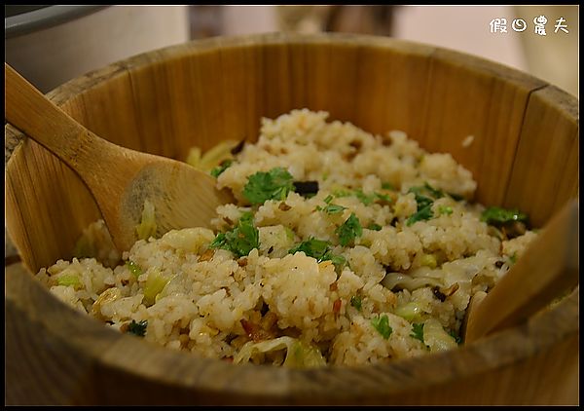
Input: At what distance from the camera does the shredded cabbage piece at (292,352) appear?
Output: around 18.8 in
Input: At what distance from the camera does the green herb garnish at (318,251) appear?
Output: around 20.7 in
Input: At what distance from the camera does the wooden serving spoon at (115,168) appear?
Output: around 21.5 in
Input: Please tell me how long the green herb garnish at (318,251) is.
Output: around 1.1 in
